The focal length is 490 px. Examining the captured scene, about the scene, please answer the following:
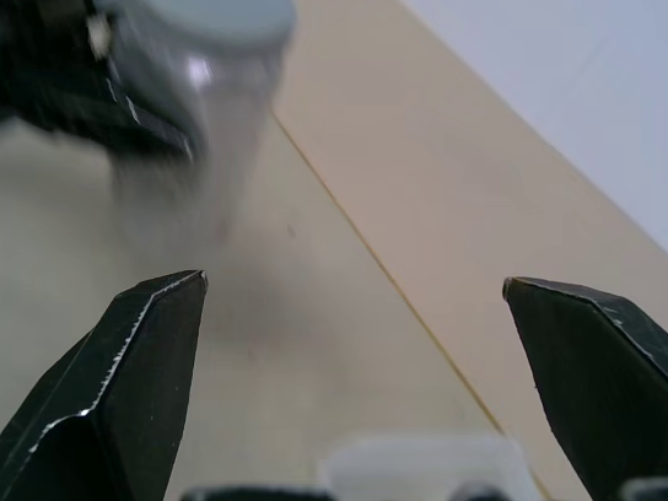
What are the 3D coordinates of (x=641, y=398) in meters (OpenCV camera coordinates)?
(0.042, 0.020, 0.066)

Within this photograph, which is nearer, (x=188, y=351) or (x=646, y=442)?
(x=646, y=442)

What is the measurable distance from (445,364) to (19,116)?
0.892 ft

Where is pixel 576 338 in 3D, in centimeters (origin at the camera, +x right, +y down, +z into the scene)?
(3.9, 1.4, 7.9)

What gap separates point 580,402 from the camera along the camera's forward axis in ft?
0.259

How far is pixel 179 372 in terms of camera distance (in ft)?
0.281

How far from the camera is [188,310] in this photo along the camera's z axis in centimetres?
9.3

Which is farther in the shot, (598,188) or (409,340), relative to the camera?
(598,188)

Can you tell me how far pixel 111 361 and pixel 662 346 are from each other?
75mm

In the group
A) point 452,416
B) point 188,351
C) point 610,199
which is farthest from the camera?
point 610,199

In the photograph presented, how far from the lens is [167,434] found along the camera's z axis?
7.7cm

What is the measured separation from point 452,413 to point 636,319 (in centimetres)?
23.3

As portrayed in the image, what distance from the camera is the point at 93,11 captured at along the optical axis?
0.169 meters

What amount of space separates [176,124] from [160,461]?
0.433ft

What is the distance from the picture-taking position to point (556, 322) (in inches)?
3.37

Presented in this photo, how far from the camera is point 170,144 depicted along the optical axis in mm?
174

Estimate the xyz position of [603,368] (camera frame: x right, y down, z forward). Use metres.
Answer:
(0.040, 0.018, 0.073)

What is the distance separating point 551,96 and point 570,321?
621mm

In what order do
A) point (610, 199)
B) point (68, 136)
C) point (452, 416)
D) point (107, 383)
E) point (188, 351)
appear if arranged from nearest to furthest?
point (107, 383) < point (188, 351) < point (68, 136) < point (452, 416) < point (610, 199)

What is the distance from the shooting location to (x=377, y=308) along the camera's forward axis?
0.327 metres

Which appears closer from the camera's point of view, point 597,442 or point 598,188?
point 597,442

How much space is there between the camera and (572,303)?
0.080 meters
